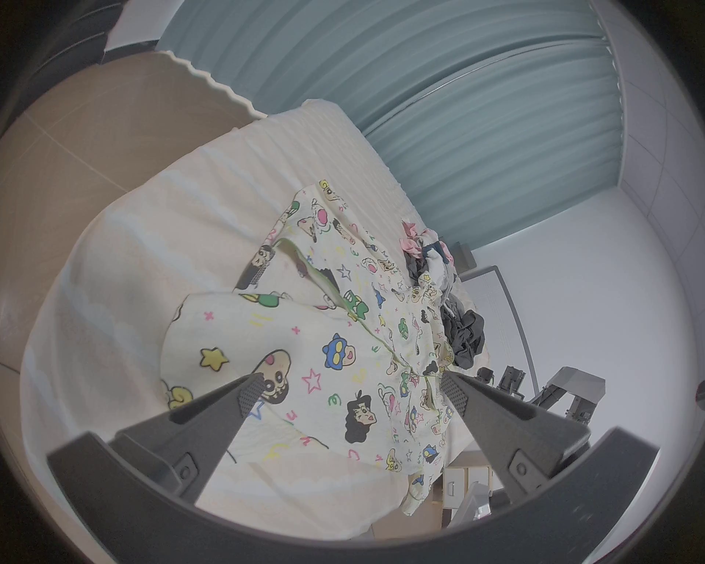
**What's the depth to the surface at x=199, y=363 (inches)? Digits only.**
5

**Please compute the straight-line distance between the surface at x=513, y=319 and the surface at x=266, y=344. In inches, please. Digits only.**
77

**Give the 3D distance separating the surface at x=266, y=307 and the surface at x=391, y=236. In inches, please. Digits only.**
20

